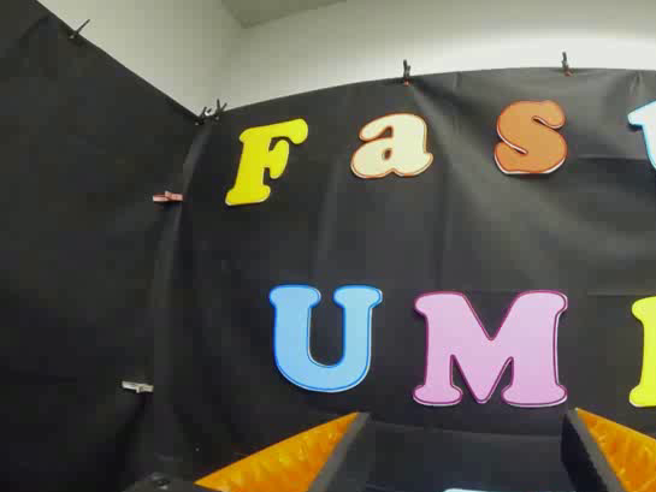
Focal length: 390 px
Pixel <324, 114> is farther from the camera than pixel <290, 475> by 1.2 m.
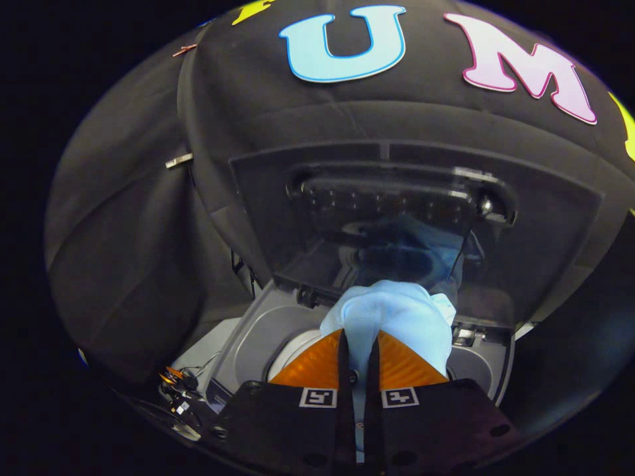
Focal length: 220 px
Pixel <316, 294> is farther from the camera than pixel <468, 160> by 0.2 m.
